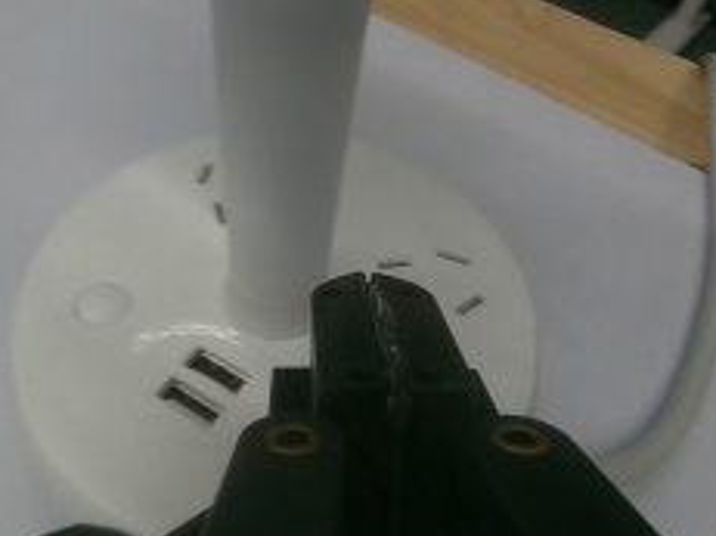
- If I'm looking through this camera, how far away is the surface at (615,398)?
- 17.9 centimeters
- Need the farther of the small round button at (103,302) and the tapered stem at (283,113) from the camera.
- the small round button
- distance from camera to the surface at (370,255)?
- 15.9 centimeters
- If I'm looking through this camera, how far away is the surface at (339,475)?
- 6.7 centimeters
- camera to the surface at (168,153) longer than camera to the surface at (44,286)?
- yes
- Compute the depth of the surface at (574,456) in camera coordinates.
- 7.1 centimeters
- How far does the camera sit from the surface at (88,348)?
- 13.5 centimeters
